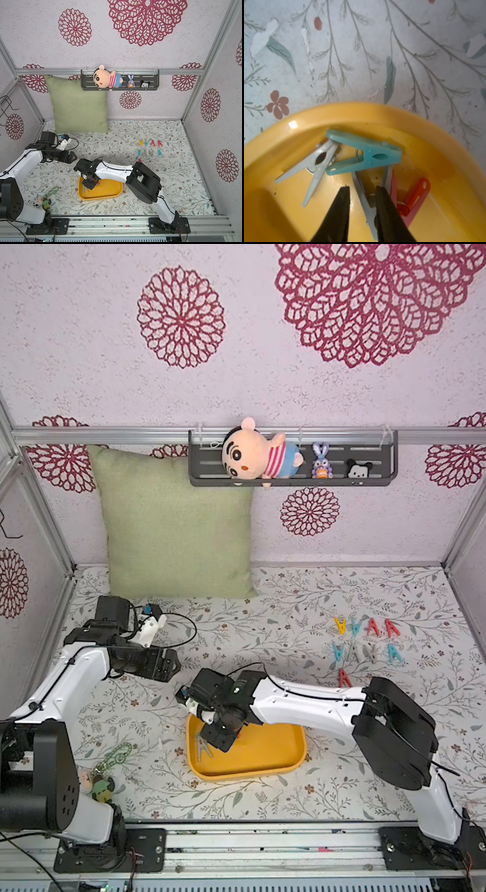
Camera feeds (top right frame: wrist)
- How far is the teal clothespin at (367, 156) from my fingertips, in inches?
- Approx. 1.0 inches
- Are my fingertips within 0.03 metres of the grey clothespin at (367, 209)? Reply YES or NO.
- YES
